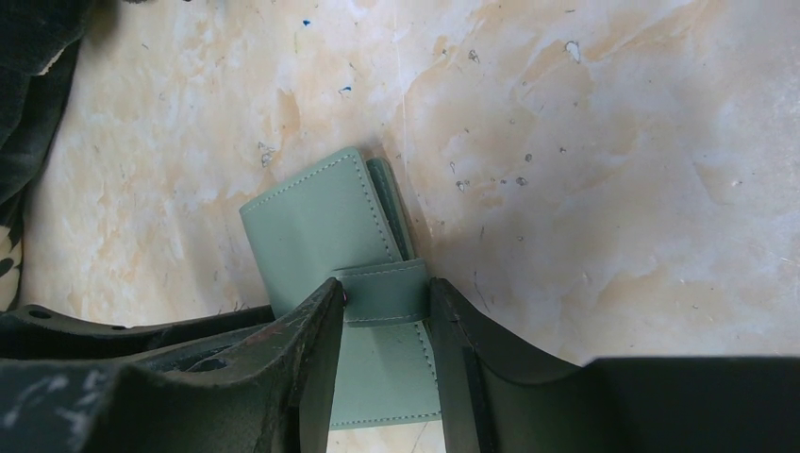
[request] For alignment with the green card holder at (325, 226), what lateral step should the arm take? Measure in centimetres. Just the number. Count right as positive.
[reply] -2.5
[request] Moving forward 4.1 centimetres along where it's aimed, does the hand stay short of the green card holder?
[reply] No.
